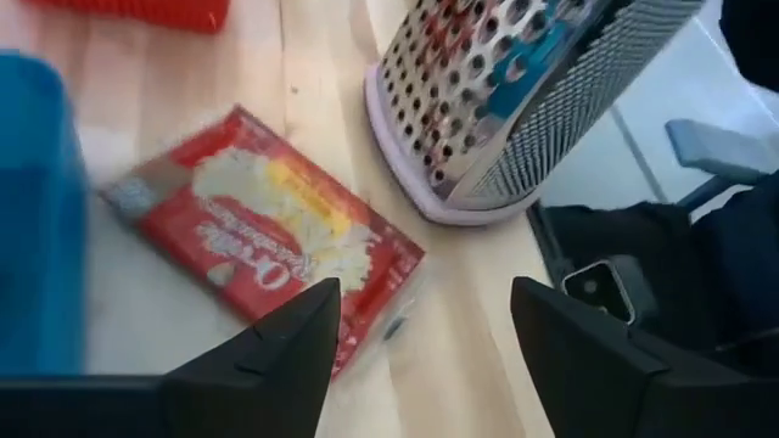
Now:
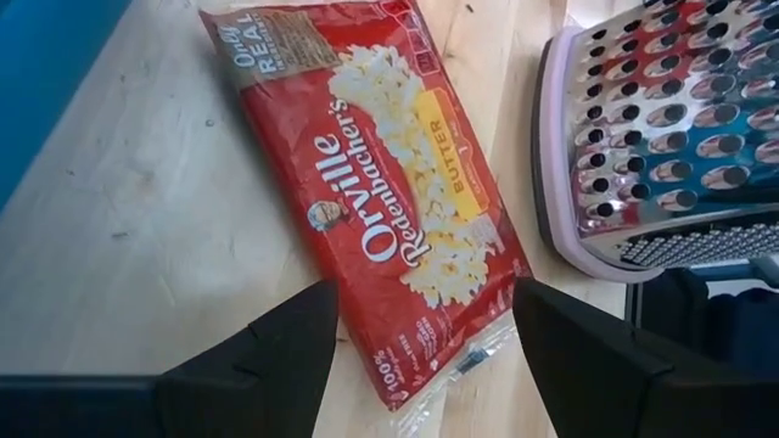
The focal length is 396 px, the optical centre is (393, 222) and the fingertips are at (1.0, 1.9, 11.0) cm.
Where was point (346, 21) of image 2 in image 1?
[194, 148]
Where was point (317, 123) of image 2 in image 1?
[193, 219]
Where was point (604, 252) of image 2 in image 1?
[471, 202]
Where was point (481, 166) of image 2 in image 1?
[340, 190]
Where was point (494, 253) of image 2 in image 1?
[374, 245]
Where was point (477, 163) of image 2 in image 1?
[336, 190]
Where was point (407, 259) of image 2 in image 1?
[300, 277]
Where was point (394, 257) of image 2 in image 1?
[289, 280]
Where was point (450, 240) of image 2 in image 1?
[333, 251]
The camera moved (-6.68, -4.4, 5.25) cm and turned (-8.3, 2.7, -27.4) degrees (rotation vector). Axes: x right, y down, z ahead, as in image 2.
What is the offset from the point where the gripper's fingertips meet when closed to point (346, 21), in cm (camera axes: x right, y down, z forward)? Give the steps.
In image 1: (194, 148)
Lens distortion: small
With the camera's turn undone = (194, 148) rotated by (8.3, -2.7, 27.4) degrees = (234, -10)
Parallax in x = 234 - 346 = -112 px
Pixels from centre = 234 - 393 = -159 px
Depth = (focal length · move right - pixels from centre · move ahead) / parallax = (396 · (-6.68) - (-159) · 5.25) / (-112) = (-2645.28 - (-834.75)) / (-112) = -1810.53 / (-112) = 16.2 cm
Right of the camera = (x - centre x) · depth / focal length = (346 - 393) · 16.2 / 396 = -1.9 cm
Down from the camera = (y - centre y) · depth / focal length = (21 - 222) · 16.2 / 396 = -8.2 cm
From the fingertips = (right, down, depth) - fingertips = (-1.9, -8.2, 16.2) - (1.0, 1.9, 11.0) = (-2.9, -10.1, 5.2) cm
Would the fingertips close on that exact spot? no
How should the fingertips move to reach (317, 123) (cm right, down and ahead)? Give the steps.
In image 1: (193, 219)
Lens distortion: small
With the camera's turn undone = (193, 219) rotated by (8.3, -2.7, 27.4) degrees = (203, 61)
Parallax in x = 203 - 317 = -114 px
Pixels from centre = 203 - 393 = -190 px
Depth = (focal length · move right - pixels from centre · move ahead) / parallax = (396 · (-6.68) - (-190) · 5.25) / (-114) = (-2645.28 - (-997.5)) / (-114) = -1647.78 / (-114) = 14.5 cm
Right of the camera = (x - centre x) · depth / focal length = (317 - 393) · 14.5 / 396 = -2.8 cm
Down from the camera = (y - centre y) · depth / focal length = (123 - 222) · 14.5 / 396 = -3.6 cm
From the fingertips = (right, down, depth) - fingertips = (-2.8, -3.6, 14.5) - (1.0, 1.9, 11.0) = (-3.8, -5.5, 3.5) cm
Would the fingertips close on that exact spot? no
